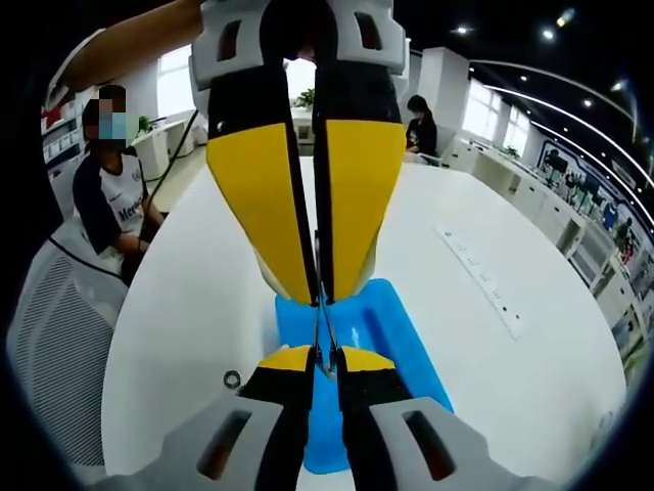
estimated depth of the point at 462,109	119.5 inches
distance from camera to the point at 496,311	10.2 inches
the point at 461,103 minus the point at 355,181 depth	114.0 inches
